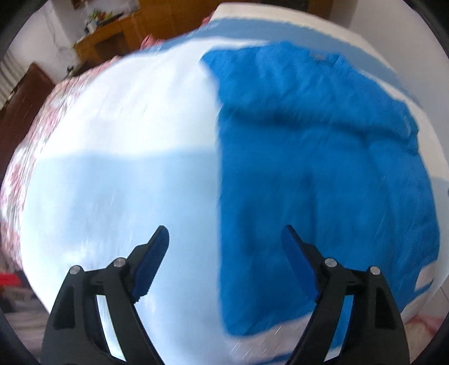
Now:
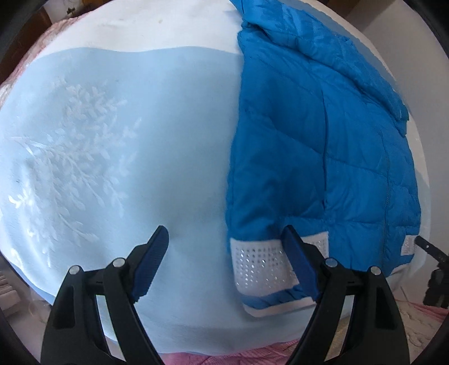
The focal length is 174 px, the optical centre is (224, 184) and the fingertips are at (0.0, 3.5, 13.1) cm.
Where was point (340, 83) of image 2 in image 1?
[334, 142]
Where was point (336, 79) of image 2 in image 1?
[329, 139]
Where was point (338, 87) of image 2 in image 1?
[331, 149]
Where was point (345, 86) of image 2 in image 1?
[341, 142]
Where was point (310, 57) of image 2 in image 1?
[297, 124]
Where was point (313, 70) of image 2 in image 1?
[301, 140]
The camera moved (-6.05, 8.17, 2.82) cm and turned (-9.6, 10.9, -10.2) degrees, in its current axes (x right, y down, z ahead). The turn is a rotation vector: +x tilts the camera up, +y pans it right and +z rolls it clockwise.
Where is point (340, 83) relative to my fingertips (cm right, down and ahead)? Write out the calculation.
Match in image 1: (334, 142)
Lens distortion: too large to triangulate
Depth by eye ≈ 17.0 cm
Right of the camera ≈ 16.2 cm
Down from the camera ≈ -14.1 cm
From the fingertips = (right, down, depth) − fingertips = (16.2, -14.1, 17.0) − (0.0, 3.5, 13.1) = (16.2, -17.6, 3.9) cm
Between the fingers? no
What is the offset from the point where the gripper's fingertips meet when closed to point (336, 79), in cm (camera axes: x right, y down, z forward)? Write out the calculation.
Match in image 1: (329, 139)
Lens distortion: too large to triangulate
Depth by eye ≈ 16.9 cm
Right of the camera ≈ 15.5 cm
Down from the camera ≈ -14.5 cm
From the fingertips = (right, down, depth) − fingertips = (15.5, -14.5, 16.9) − (0.0, 3.5, 13.1) = (15.5, -18.0, 3.8) cm
Between the fingers? no
